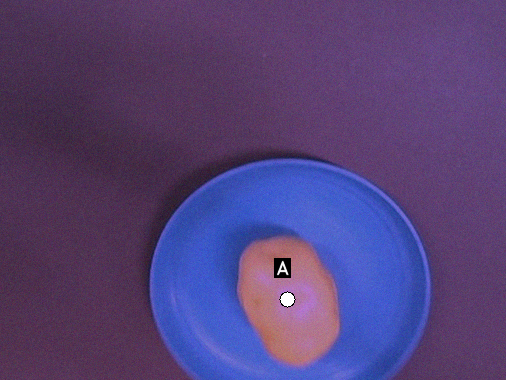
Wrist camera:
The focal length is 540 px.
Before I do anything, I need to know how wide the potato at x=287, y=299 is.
approx. 6.2 cm
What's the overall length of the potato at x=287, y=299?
approx. 9.0 cm
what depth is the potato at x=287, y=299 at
approx. 35.1 cm
